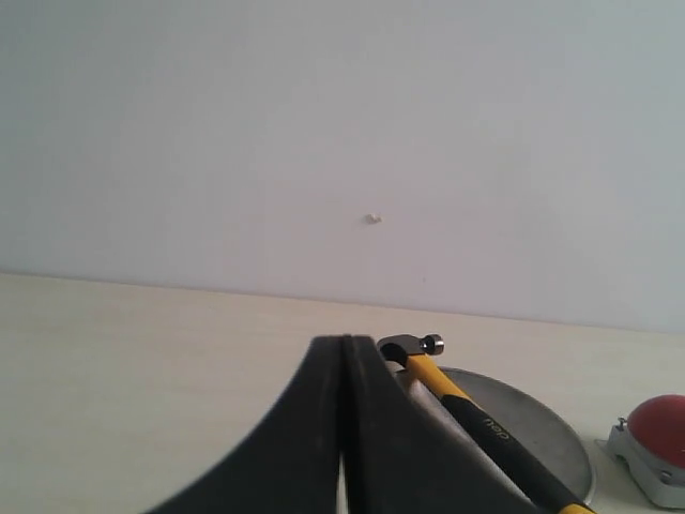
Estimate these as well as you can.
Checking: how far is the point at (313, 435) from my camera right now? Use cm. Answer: 7.6cm
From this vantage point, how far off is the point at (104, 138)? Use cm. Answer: 60.2cm
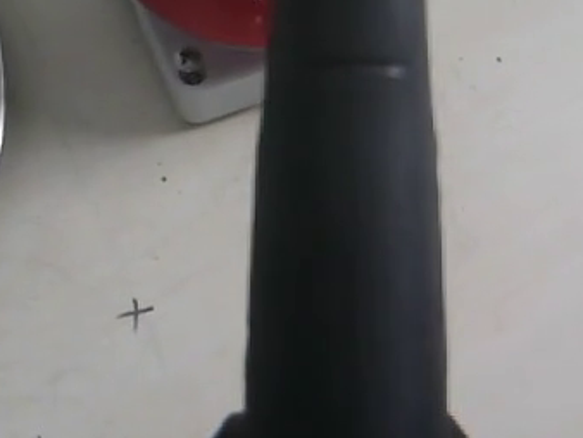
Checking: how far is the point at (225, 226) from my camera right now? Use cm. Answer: 26.5cm
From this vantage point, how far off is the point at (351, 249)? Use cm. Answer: 7.6cm
